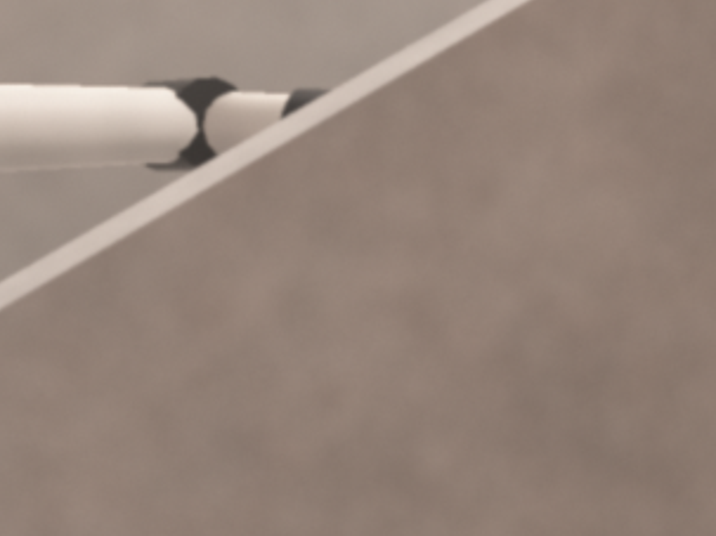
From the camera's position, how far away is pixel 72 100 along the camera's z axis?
871 mm

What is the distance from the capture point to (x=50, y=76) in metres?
1.442

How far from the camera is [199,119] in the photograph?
0.976 metres

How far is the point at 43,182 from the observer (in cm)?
145.4

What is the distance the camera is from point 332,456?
1.438 ft

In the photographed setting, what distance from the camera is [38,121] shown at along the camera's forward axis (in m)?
0.838
